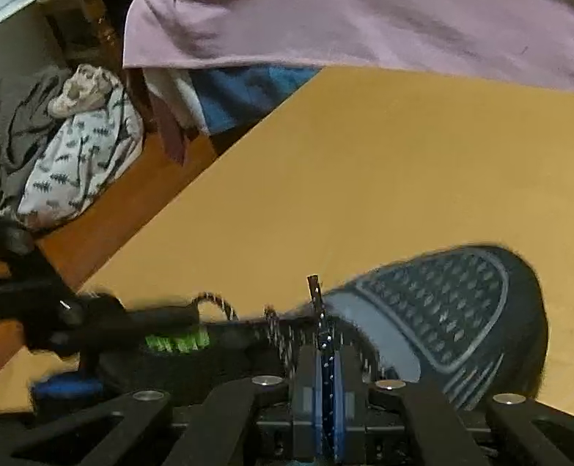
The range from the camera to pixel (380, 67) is 52.3 cm.
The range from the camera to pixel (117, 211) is 111.1 cm.
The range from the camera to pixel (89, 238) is 107.3 cm.
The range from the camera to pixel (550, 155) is 35.3 cm.
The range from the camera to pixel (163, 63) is 71.2 cm.
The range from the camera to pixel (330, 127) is 46.5 cm.
